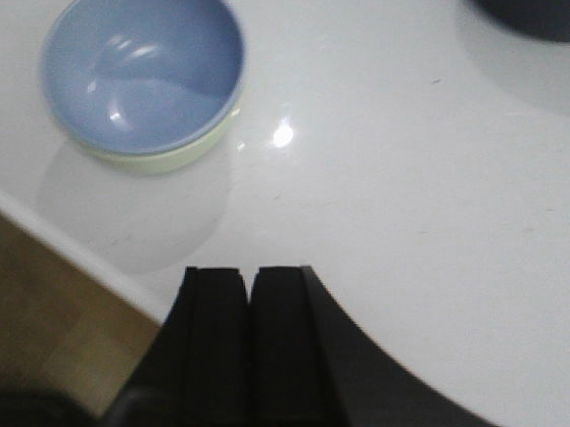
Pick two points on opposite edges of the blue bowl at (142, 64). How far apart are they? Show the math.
Actual size ≈ 13.3 cm
Opposite edges: (42, 64), (242, 64)
Size in the image = 242 - 42 = 200 px
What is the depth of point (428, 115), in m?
0.405
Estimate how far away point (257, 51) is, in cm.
43.7
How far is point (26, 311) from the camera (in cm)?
109.3
